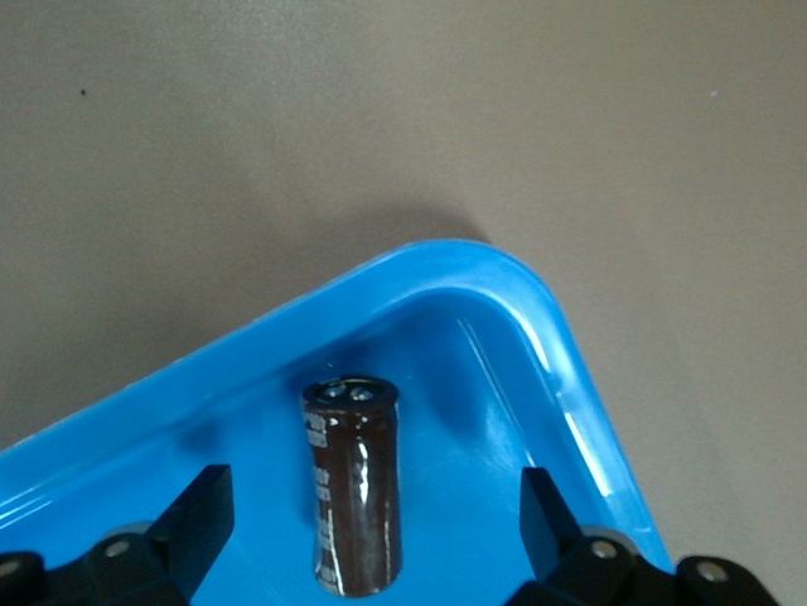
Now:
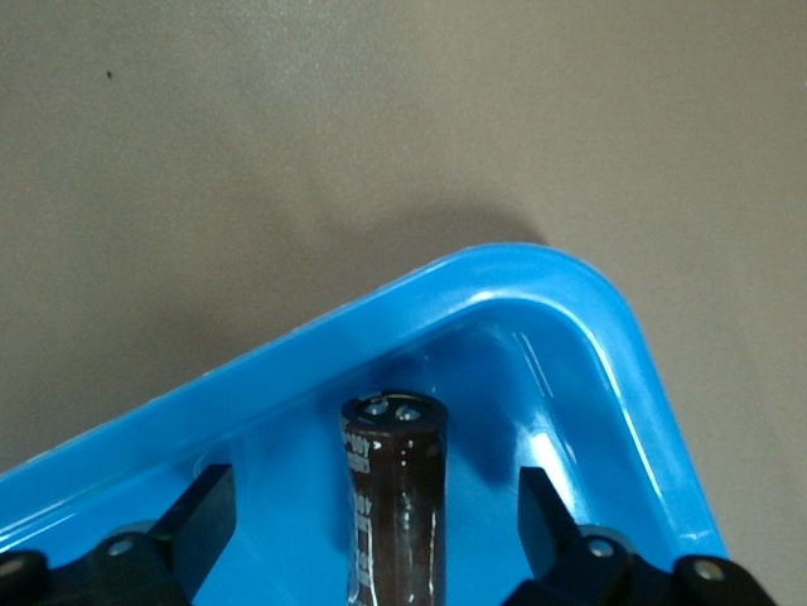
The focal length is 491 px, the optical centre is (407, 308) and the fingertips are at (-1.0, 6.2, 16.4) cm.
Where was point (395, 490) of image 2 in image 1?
[350, 462]
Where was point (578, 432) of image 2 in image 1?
[519, 409]
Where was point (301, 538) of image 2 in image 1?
[271, 511]
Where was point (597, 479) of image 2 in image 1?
[537, 449]
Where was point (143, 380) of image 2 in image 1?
[119, 369]
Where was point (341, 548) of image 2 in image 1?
[306, 517]
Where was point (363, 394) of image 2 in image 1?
[324, 378]
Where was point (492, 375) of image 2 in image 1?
[442, 358]
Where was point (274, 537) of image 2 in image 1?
[245, 510]
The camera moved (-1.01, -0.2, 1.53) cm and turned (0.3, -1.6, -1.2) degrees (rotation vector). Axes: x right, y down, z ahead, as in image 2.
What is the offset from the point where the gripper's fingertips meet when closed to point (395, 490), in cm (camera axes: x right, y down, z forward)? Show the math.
In image 1: (350, 462)
Lens distortion: small
With the camera's turn undone = (350, 462) rotated by (-0.3, 1.6, 1.2) degrees = (361, 463)
Parallax in x = 361 - 395 = -34 px
Pixels from centre = 361 - 407 = -46 px
Depth = (focal length × move right - pixels from centre × move ahead) / parallax = (491 × (-1.01) - (-46) × 1.53) / (-34) = (-495.91 - (-70.38)) / (-34) = -425.53 / (-34) = 12.5 cm
Right of the camera = (x - centre x) × depth / focal length = (395 - 407) × 12.5 / 491 = -0.3 cm
Down from the camera = (y - centre y) × depth / focal length = (490 - 308) × 12.5 / 491 = 4.6 cm
From the fingertips = (right, down, depth) - fingertips = (-0.3, 4.6, 12.5) - (-1.0, 6.2, 16.4) = (0.7, -1.6, -3.9) cm
Would closing now pinch that exact spot? no
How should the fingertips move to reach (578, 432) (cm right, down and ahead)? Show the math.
In image 1: (519, 409)
Lens distortion: small
With the camera's turn undone = (519, 409) rotated by (-0.3, 1.6, 1.2) degrees = (531, 415)
Parallax in x = 531 - 578 = -47 px
Pixels from centre = 531 - 407 = 124 px
Depth = (focal length × move right - pixels from centre × move ahead) / parallax = (491 × (-1.01) - 124 × 1.53) / (-47) = (-495.91 - 189.72) / (-47) = -685.63 / (-47) = 14.6 cm
Right of the camera = (x - centre x) × depth / focal length = (578 - 407) × 14.6 / 491 = 5.1 cm
Down from the camera = (y - centre y) × depth / focal length = (432 - 308) × 14.6 / 491 = 3.7 cm
From the fingertips = (right, down, depth) - fingertips = (5.1, 3.7, 14.6) - (-1.0, 6.2, 16.4) = (6.1, -2.5, -1.8) cm
Would closing now pinch that exact spot? no
